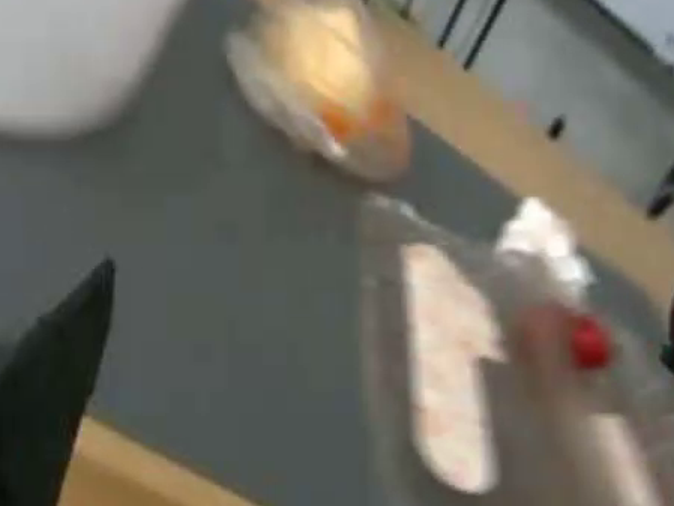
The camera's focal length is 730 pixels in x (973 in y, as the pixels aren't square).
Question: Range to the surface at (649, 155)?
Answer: 132.0 inches

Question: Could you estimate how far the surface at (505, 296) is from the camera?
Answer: 17.2 inches

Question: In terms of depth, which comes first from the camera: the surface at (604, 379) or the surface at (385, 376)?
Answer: the surface at (385, 376)

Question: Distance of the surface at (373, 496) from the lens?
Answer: 10.7 inches

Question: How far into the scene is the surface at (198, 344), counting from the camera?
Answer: 10.6 inches

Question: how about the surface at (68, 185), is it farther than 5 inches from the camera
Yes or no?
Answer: yes

